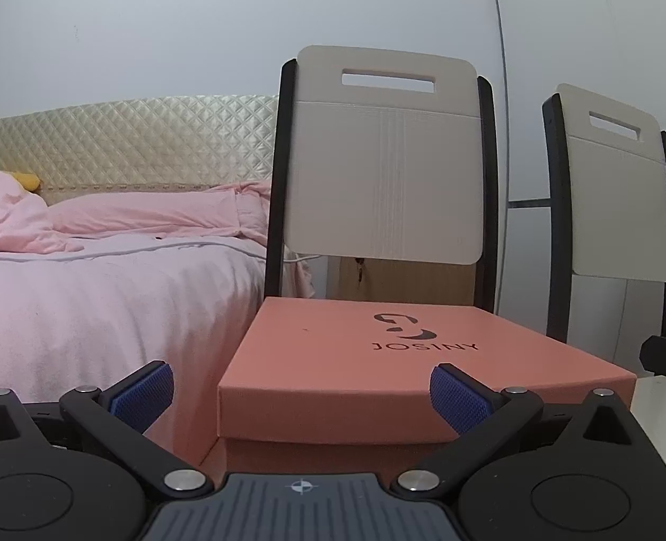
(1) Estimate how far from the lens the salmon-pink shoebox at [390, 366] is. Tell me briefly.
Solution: About 24.7 cm from the camera.
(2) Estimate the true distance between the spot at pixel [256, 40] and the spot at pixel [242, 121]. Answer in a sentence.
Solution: That's roughly 37.3 cm.
